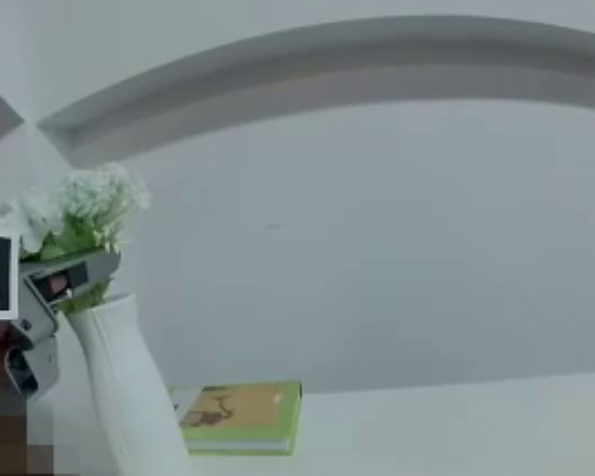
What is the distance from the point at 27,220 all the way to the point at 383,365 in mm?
935

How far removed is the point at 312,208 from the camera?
93.5cm

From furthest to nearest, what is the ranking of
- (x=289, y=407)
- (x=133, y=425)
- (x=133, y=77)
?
(x=133, y=77) > (x=289, y=407) > (x=133, y=425)

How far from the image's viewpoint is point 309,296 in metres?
0.948

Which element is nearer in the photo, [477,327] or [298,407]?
[298,407]

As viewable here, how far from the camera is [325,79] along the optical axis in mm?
914

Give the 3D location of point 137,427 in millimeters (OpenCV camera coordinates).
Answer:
(-165, 186, 283)

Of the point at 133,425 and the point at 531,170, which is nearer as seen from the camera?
the point at 133,425

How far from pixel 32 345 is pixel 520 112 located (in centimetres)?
111.7

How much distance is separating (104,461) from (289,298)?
2.744 ft

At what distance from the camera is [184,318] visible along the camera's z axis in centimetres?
98.1

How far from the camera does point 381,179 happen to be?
36.11 inches

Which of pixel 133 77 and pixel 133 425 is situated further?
pixel 133 77

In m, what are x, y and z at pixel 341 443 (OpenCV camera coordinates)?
(0.063, 0.255, 0.377)

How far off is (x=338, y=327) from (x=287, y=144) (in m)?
0.513

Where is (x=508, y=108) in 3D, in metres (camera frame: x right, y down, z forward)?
(0.546, -0.368, 0.883)

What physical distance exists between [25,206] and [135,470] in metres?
0.289

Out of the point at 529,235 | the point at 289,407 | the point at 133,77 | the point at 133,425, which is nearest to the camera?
the point at 133,425

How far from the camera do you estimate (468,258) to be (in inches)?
35.79

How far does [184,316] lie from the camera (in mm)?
980

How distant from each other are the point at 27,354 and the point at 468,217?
97.1cm

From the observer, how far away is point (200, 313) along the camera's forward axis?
976 millimetres

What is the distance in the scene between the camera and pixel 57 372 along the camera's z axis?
0.756 feet
